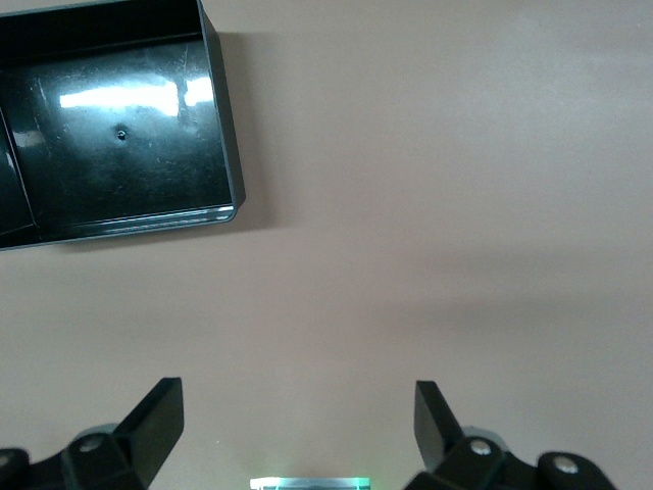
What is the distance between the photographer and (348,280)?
56.9 centimetres

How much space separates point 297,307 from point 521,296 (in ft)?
1.075

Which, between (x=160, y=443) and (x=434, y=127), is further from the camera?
(x=434, y=127)

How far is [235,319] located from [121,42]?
40.0 cm

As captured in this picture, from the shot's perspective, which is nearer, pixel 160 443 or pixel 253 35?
pixel 160 443

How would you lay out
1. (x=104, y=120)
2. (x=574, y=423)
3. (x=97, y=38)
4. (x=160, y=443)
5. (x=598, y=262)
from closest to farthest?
(x=160, y=443), (x=97, y=38), (x=104, y=120), (x=598, y=262), (x=574, y=423)

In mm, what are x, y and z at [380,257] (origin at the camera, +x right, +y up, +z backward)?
(72, -16, -562)

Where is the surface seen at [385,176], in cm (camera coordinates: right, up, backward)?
(7.6, 9.6, -53.9)

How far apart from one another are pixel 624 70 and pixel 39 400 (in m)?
0.966

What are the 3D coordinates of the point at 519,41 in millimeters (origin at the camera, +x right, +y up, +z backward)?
(246, 265, -504)

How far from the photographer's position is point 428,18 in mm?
500

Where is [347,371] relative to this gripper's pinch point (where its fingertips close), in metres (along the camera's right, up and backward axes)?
(0.039, -0.129, -0.434)

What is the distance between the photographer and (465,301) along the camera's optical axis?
574 millimetres

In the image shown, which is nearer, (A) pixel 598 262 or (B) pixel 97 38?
(B) pixel 97 38

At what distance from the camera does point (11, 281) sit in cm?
57.2

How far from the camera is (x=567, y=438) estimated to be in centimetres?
61.8

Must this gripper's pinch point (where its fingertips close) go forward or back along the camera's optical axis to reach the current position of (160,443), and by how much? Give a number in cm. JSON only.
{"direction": "back", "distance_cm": 3.3}

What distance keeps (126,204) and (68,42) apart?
8.24 inches

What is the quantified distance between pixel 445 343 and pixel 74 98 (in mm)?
619

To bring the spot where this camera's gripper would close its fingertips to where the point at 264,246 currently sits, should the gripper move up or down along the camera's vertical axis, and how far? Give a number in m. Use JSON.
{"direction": "up", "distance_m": 0.060}

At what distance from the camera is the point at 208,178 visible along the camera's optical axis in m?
0.540

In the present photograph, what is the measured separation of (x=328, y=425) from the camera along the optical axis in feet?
2.022

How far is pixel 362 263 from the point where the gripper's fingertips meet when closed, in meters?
0.406

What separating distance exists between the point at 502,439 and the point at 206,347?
19.06 inches

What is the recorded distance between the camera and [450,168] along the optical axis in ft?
1.762

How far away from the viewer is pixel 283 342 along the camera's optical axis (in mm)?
588

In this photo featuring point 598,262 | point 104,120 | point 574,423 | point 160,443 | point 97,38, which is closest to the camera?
point 160,443
